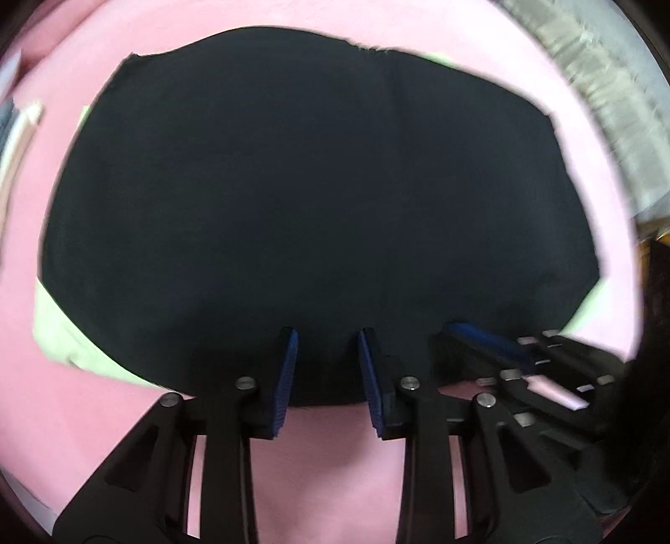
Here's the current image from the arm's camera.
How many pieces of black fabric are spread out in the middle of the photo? One
Tell me the distance from the camera to the point at [312, 213]. 13.1 cm, roughly.
As seen in the photo, which lies farther from the camera: the point at [423, 154] or the point at [210, 171]? I think the point at [423, 154].
Is the large black garment @ [300, 201] located more distant from the camera compared to the point at [495, 299]? No.
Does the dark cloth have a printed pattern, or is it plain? The dark cloth is plain, with no printed pattern.
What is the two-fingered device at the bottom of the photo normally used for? Gripping and picking up objects
